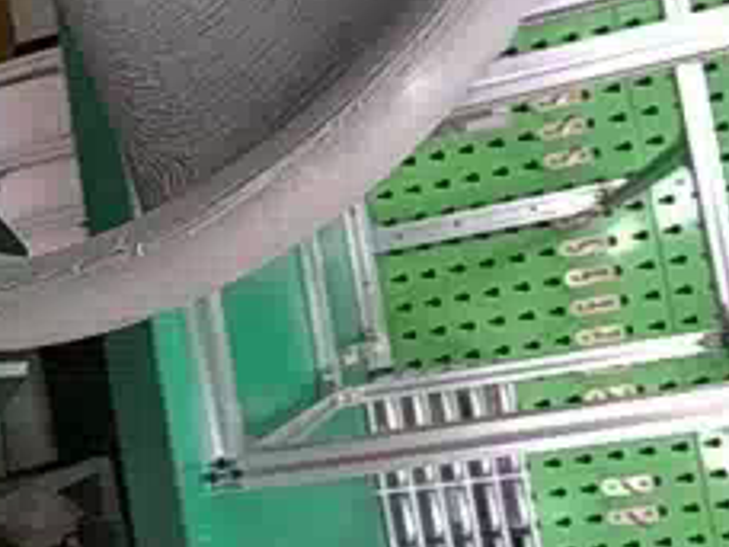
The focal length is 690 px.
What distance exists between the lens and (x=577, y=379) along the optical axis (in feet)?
3.84

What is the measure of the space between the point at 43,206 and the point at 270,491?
2.028ft

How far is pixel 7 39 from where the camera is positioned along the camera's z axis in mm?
1208

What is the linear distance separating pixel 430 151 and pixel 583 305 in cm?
36.7

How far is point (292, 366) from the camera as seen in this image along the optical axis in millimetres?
672

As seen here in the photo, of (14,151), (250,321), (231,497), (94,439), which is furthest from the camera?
(94,439)

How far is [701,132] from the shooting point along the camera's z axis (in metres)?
0.74

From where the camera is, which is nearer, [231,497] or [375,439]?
[375,439]

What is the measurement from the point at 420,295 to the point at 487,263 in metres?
0.13

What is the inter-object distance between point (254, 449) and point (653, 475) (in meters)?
0.94

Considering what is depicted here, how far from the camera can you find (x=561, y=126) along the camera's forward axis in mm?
1204

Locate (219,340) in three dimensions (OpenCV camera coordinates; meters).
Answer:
(-0.087, 0.040, 0.403)

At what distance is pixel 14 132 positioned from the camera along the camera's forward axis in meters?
0.94

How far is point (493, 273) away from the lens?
1.20m

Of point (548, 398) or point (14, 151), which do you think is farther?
point (548, 398)

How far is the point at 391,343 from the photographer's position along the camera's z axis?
1215 millimetres

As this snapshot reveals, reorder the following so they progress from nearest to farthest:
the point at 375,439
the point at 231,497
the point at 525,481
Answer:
the point at 375,439 → the point at 231,497 → the point at 525,481

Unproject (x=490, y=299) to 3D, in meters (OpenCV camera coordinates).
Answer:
(0.212, 0.045, 1.199)

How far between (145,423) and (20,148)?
73.0cm

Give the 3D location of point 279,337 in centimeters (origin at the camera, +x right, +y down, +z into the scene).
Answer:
(-8.1, 6.1, 64.6)

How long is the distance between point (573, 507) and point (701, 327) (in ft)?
1.17

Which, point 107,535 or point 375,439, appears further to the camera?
point 107,535

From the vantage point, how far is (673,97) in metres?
1.19
